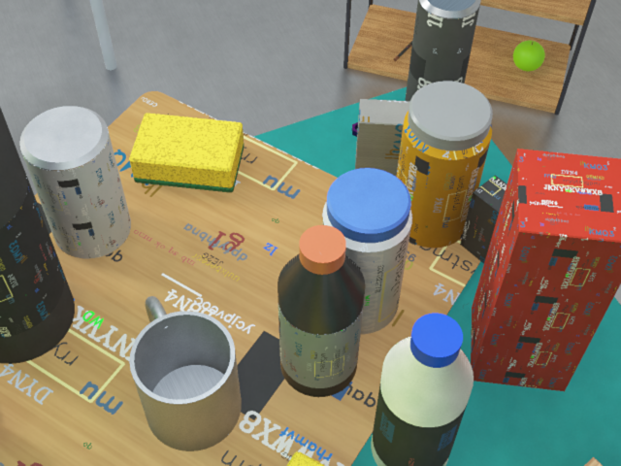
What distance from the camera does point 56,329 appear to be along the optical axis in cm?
68.7

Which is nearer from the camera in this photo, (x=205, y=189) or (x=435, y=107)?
(x=435, y=107)

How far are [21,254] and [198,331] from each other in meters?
0.134

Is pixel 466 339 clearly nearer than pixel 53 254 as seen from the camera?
No

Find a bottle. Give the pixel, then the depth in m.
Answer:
(422, 395), 0.538 m

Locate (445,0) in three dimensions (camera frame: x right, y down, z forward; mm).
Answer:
(115, -197, 749)

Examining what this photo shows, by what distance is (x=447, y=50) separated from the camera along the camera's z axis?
77.0 cm

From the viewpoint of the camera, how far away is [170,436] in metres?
0.629

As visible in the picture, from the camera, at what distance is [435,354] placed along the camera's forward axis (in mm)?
513

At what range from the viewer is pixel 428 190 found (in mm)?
693

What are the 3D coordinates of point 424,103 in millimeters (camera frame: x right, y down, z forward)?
(86, -98, 667)

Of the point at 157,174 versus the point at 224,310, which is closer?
the point at 224,310

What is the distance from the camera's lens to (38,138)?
2.180 feet

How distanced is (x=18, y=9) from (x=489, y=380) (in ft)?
6.553

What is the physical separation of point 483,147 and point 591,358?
7.45 inches

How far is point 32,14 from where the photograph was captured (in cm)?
230.7

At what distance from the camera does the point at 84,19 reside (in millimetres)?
2294

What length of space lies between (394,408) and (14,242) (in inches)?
10.77
